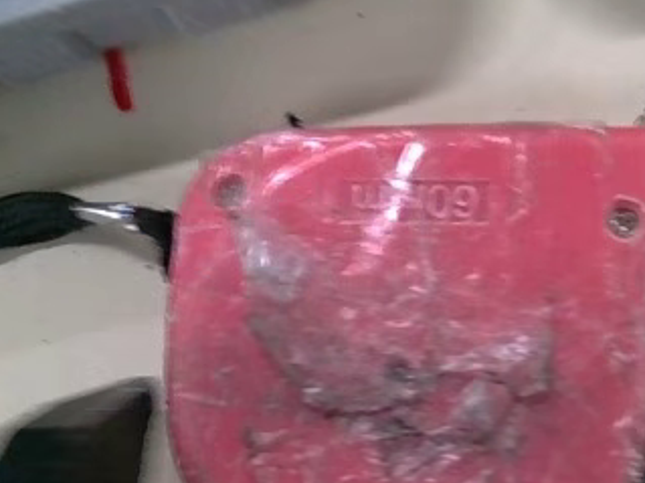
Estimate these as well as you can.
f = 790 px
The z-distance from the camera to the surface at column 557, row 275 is 87 mm.
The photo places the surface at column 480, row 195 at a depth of 90 mm.
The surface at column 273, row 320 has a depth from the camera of 90 mm.
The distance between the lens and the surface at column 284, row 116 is 109 mm.
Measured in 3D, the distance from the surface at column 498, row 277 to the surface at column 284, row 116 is 39 mm.
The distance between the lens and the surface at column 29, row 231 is 110 mm.
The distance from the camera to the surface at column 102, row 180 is 111 mm.
